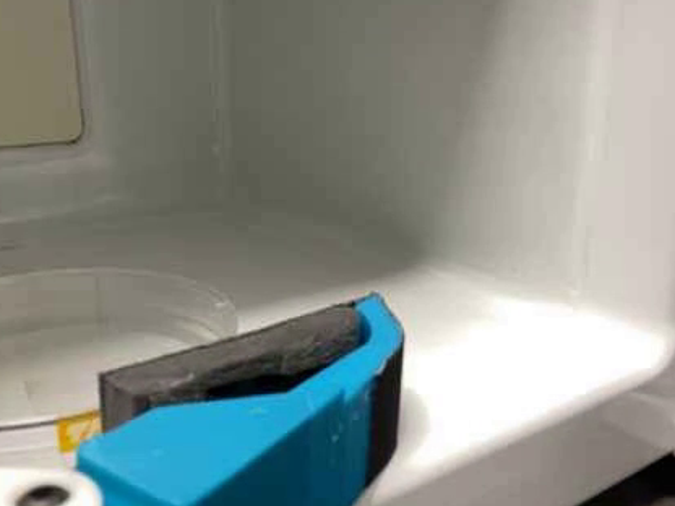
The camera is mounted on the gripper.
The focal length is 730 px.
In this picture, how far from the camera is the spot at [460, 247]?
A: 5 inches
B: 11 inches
B
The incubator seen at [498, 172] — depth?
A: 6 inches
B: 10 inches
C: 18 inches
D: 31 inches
B
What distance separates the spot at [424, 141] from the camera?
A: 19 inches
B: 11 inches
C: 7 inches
B
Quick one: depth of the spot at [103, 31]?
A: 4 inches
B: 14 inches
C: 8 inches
B
